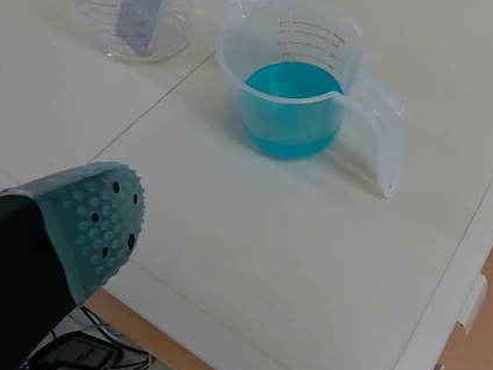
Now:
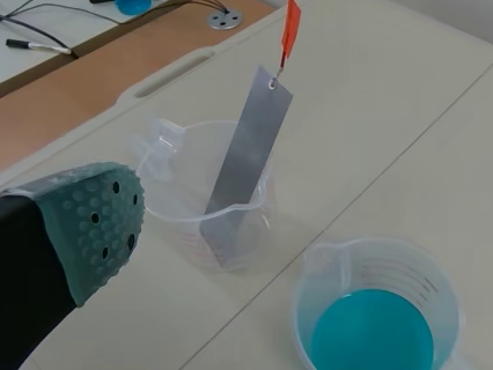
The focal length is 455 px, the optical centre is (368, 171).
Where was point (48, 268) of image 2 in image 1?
on the gripper
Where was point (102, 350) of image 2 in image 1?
[32, 130]
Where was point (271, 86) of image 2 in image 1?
out of view
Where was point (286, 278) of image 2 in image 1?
[208, 67]
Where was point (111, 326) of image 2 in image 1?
[37, 112]
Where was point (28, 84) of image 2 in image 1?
out of view
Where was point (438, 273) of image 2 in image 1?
[344, 24]
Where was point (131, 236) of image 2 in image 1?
on the gripper
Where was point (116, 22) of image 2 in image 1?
out of view
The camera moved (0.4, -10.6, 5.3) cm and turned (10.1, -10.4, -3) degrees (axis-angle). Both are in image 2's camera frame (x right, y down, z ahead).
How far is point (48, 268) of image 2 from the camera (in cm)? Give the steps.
Match in image 1: it moves with the camera, so can't triangulate
Estimated depth ≈ 8.3 cm
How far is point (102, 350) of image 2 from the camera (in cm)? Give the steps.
Match in image 1: (32, 130)
Lens distortion: too large to triangulate
Estimated depth ≈ 31.4 cm
